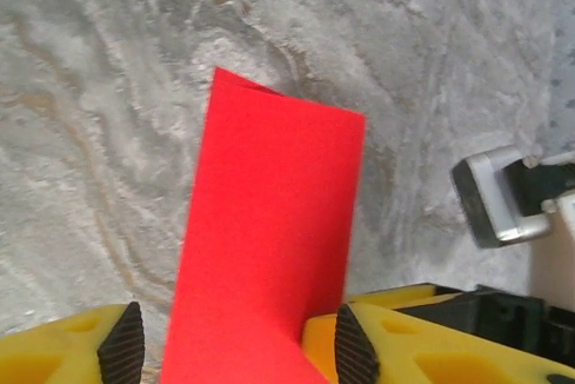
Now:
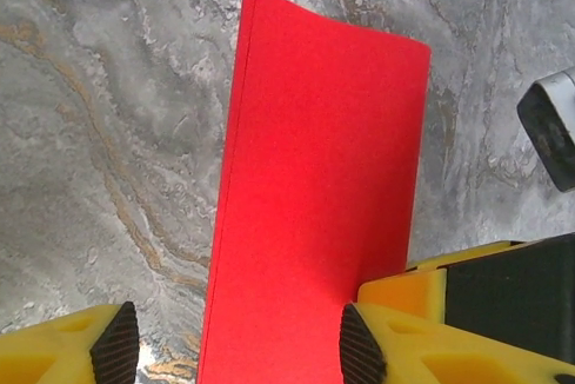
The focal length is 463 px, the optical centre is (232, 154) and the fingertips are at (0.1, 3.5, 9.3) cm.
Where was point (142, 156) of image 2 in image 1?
[125, 197]
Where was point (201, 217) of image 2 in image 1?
[169, 248]
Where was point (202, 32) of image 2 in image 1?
[179, 100]
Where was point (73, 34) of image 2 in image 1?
[79, 102]
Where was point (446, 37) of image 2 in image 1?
[386, 103]
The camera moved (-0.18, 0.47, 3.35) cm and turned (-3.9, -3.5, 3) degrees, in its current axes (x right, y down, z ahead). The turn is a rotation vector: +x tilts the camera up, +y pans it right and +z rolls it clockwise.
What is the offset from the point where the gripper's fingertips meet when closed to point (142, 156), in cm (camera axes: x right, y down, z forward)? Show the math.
Match in image 1: (125, 197)
Lens distortion: small
Without the rotation = (125, 197) rotated by (3.9, 3.5, -3) degrees = (156, 170)
Disparity in x = 156 - 142 = 14 px
Pixels from centre = 156 - 232 = -76 px
Depth = (focal length * move right - pixels from centre * move ahead) / disparity = (463 * (-0.18) - (-76) * 3.35) / 14 = (-83.34 - (-254.6)) / 14 = 171.26 / 14 = 12.2 cm
Right of the camera = (x - centre x) * depth / focal length = (142 - 232) * 12.2 / 463 = -2.4 cm
Down from the camera = (y - centre y) * depth / focal length = (156 - 154) * 12.2 / 463 = 0.1 cm
Offset = (right, down, depth) - fingertips = (-2.4, 0.1, 12.2) - (0.1, 3.5, 9.3) = (-2.5, -3.4, 2.9) cm
If I closed now, would that point be between the fingertips? no
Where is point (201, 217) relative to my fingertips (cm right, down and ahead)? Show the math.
Match in image 1: (169, 248)
Lens distortion: small
Without the rotation = (169, 248) rotated by (3.9, 3.5, -3) degrees = (202, 217)
Disparity in x = 202 - 201 = 1 px, too small to triangulate
Depth by eye ~ 13.5 cm
Right of the camera = (x - centre x) * depth / focal length = (201 - 232) * 13.5 / 463 = -0.9 cm
Down from the camera = (y - centre y) * depth / focal length = (217 - 154) * 13.5 / 463 = 1.8 cm
Offset = (right, down, depth) - fingertips = (-0.9, 1.8, 13.5) - (0.1, 3.5, 9.3) = (-1.0, -1.7, 4.2) cm
If I closed now, would that point be between the fingertips? no
